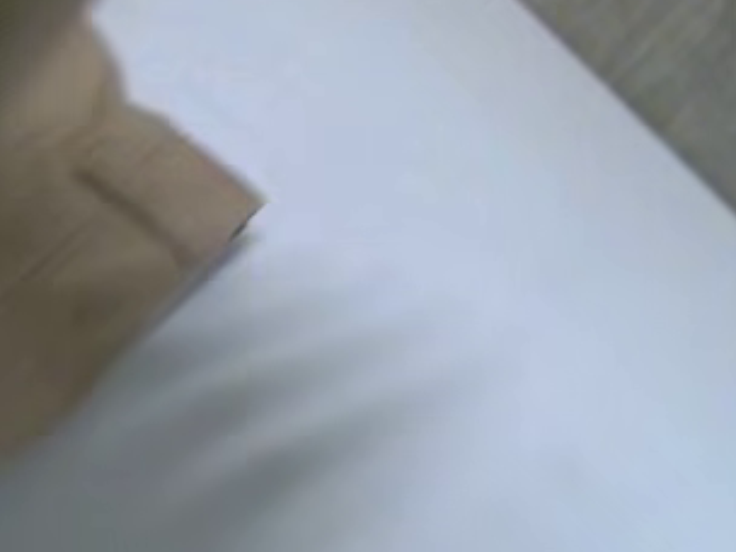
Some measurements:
[request] I need to know: is the spot at pixel column 156, row 342 over 0.12 meters from the camera?
[reply] Yes
[request] What's the range from the camera to the spot at pixel column 519, row 88? Reply in plain English.
[reply] About 0.605 meters.
[request] how about the spot at pixel column 657, row 30, is it farther than 0.9 meters from the camera
[reply] No
[request] Tell me how far into the scene the spot at pixel column 466, row 458 sits, measured from the camera. Reply in plain English.
[reply] Estimated at 0.347 meters.
[request] Please estimate how far the spot at pixel column 657, row 30 lies from the spot at pixel column 466, row 458. Reply in plain English.
[reply] The distance is about 0.435 meters.
[request] So how much further back is the spot at pixel column 572, row 296 than the spot at pixel column 248, row 291, then? Reply in plain English.
[reply] The spot at pixel column 572, row 296 sits 0.124 meters further back.
[request] Tell me the distance from the camera to the spot at pixel column 507, row 37. Reply in plain English.
[reply] Depth: 0.658 meters.
[request] Next, the distance between the spot at pixel column 156, row 342 and the spot at pixel column 248, row 291. Reply in plain English.
[reply] Best guess: 0.049 meters.
